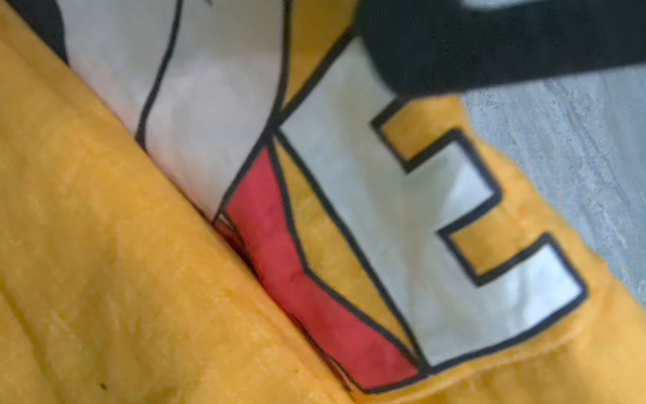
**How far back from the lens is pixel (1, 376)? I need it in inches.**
4.8 inches

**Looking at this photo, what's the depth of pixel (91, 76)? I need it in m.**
0.147 metres

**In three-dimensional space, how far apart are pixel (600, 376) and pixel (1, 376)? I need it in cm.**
14.6 centimetres

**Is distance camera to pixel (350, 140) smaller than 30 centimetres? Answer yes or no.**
yes

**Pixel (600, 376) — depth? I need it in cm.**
11.4 centimetres

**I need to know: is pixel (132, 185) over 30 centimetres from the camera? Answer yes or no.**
no

